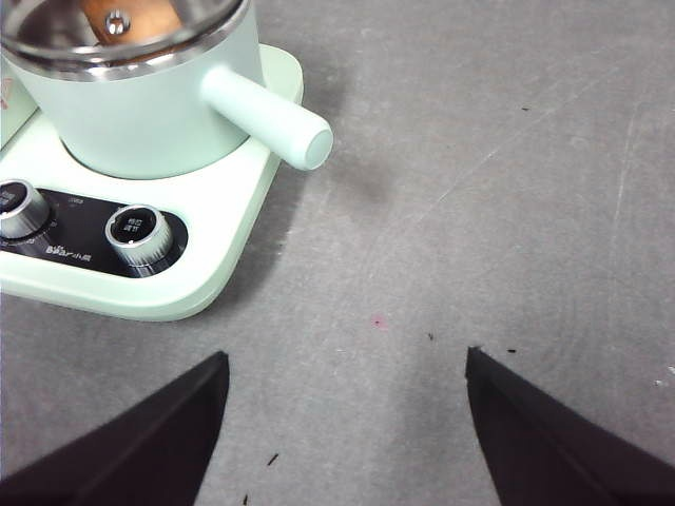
1. What movement along the gripper's own three axes takes its tips to the steamer seen at (147, 105)? [meters]
Left by 0.116 m, up by 0.050 m and forward by 0.187 m.
2. Please say if the orange-brown potatoes seen at (147, 16) is on the left or right of the tool.
Left.
3. Measured only along the gripper's pointing direction, how far away from the fingertips is the orange-brown potatoes seen at (147, 16)? [meters]
About 0.190 m.
4. Looking through the wrist camera, do I go up or down to face the orange-brown potatoes seen at (147, 16) head-on?
Up.
